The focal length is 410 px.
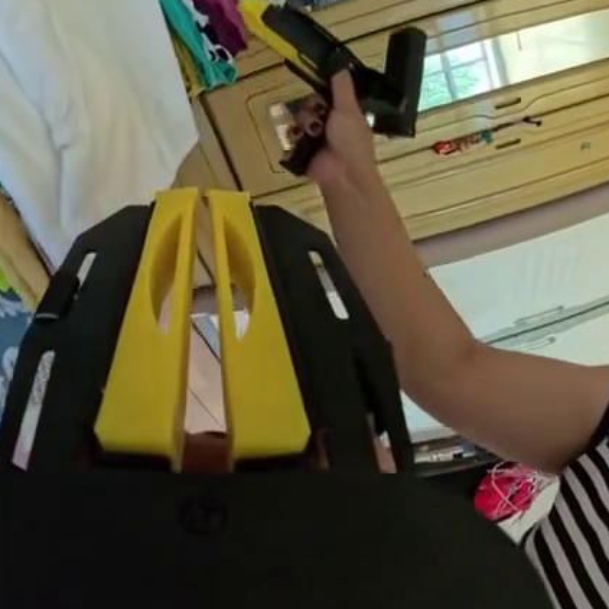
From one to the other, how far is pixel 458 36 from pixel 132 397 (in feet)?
4.279

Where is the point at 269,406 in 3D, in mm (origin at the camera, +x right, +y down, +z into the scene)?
(-6, 18, 73)

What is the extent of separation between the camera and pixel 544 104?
1122mm

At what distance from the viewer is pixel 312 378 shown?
0.258 feet

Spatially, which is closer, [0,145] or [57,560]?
[57,560]

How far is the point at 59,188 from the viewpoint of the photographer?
191mm

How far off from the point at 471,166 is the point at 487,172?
66 millimetres

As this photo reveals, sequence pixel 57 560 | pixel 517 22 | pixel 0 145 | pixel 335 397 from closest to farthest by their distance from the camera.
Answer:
1. pixel 57 560
2. pixel 335 397
3. pixel 0 145
4. pixel 517 22

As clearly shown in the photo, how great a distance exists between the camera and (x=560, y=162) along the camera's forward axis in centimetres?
125.9

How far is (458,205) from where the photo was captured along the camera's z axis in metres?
1.422

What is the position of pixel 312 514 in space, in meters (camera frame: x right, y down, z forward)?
(0.002, 0.031, 0.057)

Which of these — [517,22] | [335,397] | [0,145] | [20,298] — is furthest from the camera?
[517,22]

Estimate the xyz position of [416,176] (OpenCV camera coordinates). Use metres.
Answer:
(0.396, -0.415, 1.337)

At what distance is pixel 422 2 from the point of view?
3.016 ft

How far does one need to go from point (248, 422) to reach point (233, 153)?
1.322 meters

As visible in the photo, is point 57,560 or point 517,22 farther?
point 517,22

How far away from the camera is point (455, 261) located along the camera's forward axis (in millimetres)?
1499

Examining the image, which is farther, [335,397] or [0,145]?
[0,145]

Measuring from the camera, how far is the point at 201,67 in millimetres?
473

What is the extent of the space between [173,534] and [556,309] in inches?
82.06

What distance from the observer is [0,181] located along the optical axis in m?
0.158

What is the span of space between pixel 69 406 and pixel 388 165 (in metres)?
1.364

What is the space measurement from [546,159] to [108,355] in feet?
5.118
